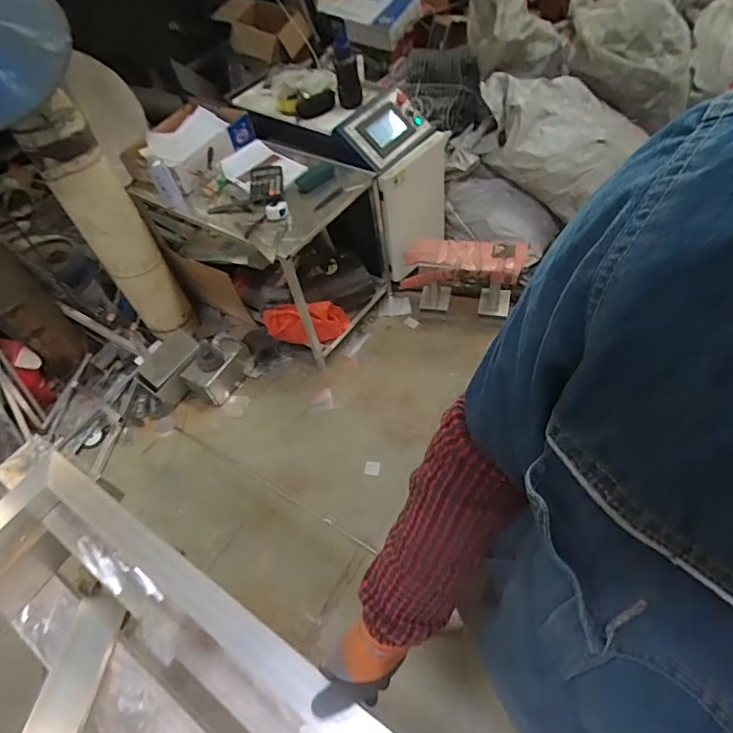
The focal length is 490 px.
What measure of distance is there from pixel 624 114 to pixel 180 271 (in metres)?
1.840

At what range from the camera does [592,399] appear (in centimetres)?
21.6

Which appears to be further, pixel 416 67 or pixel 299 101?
pixel 416 67

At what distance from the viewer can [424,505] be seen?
1.610 ft

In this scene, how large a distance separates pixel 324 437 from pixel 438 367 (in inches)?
20.91

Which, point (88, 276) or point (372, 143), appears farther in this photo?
point (88, 276)

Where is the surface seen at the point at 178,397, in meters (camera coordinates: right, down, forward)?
(-0.722, 0.121, 1.877)

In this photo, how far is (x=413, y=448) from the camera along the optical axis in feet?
5.660

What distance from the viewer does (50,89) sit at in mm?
1282

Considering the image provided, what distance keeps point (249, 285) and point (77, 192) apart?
0.662m

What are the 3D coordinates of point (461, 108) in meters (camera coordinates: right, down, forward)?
(0.454, -1.234, 2.338)

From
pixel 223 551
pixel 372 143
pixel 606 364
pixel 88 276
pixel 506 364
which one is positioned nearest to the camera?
pixel 606 364

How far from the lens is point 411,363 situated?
1936 millimetres

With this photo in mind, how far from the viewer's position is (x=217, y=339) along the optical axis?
72.37 inches

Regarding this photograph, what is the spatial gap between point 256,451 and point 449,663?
906 millimetres

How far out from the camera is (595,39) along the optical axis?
6.165 ft

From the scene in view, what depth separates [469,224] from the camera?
82.61 inches

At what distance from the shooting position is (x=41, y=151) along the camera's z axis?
4.665 feet

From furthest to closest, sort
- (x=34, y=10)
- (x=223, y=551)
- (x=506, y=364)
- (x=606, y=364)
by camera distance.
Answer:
(x=223, y=551)
(x=34, y=10)
(x=506, y=364)
(x=606, y=364)

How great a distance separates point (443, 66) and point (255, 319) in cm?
135.7

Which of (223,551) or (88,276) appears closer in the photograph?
(223,551)

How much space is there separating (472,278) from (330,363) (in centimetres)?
64.9

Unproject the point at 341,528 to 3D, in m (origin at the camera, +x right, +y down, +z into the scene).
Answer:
(-0.079, 0.521, 1.574)
